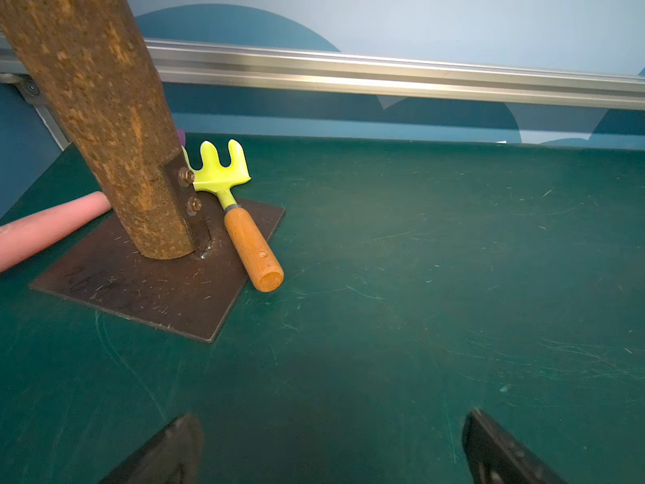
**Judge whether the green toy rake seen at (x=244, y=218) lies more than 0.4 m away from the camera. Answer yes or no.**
No.

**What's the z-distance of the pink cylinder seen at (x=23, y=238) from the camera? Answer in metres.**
0.209 m.

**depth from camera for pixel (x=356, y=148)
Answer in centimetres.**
34.9 cm.

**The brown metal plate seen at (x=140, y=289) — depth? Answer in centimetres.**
21.0 cm.

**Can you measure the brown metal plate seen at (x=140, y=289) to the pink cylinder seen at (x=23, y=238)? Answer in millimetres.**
90 mm.

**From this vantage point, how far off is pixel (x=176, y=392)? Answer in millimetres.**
168 mm.

